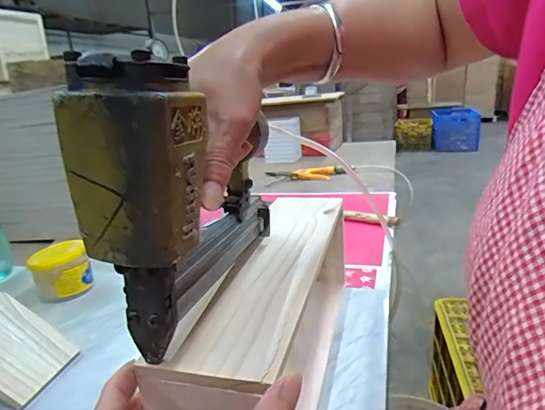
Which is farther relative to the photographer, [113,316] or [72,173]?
[113,316]

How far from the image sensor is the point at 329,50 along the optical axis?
32.4 cm

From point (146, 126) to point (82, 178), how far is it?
0.144 feet

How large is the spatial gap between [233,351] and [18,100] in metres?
0.792

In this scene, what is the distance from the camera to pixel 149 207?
0.652 feet

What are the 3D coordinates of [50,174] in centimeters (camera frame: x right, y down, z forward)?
(-44.9, -6.2, 84.5)

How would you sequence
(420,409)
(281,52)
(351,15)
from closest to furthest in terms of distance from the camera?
1. (281,52)
2. (351,15)
3. (420,409)

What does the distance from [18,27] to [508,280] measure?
2618 mm

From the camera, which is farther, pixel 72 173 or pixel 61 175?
pixel 61 175

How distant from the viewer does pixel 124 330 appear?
1.691 feet

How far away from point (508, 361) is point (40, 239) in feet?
3.150

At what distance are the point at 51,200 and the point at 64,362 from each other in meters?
0.510

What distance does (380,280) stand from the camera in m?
0.594

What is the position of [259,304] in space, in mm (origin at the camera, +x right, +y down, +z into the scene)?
(-9, 74, 308)

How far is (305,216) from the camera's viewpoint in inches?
19.26

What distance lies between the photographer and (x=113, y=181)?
0.196 meters

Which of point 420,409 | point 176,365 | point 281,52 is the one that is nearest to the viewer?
point 176,365

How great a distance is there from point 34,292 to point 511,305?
0.657 m

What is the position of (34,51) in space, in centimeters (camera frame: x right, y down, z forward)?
(-129.7, -83.4, 227.3)

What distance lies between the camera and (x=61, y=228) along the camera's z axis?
886 mm

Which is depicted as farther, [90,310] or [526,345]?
[90,310]

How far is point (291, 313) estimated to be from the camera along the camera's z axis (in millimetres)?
290

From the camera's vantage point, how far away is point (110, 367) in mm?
451
